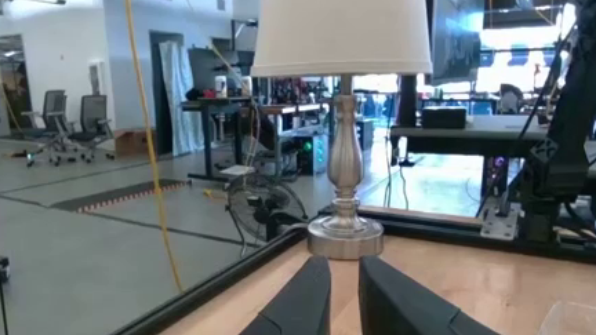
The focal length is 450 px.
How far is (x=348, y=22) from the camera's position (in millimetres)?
619

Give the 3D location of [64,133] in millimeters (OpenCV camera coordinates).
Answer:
(-2905, -425, 5529)

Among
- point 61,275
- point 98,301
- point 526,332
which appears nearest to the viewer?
point 526,332

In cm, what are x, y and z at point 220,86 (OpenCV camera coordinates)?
(-80.1, -82.9, 463.2)

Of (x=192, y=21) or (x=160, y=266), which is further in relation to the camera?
(x=192, y=21)

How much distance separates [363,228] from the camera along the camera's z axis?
726 millimetres

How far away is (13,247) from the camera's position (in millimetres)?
3041

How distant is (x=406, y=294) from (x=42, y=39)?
6613mm

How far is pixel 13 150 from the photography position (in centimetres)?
553.7

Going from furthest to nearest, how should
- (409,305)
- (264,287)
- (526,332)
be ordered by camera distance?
(264,287) > (526,332) > (409,305)

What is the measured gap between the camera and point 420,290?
0.083 meters

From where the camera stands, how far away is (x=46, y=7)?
557.1cm

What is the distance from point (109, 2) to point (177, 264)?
167.08 inches

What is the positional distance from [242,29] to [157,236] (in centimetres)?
329.7

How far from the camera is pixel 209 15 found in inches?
230.83

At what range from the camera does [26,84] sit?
18.619 feet

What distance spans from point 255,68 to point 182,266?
2.257 m

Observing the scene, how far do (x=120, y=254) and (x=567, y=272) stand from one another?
9.102ft

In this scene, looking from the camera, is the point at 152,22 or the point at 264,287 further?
the point at 152,22

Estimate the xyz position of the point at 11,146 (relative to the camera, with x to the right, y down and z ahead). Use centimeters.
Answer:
(-360.7, -25.8, 557.9)

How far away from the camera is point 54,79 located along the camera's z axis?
571.8cm

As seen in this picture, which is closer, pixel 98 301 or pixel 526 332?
pixel 526 332

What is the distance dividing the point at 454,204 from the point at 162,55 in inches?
165.47
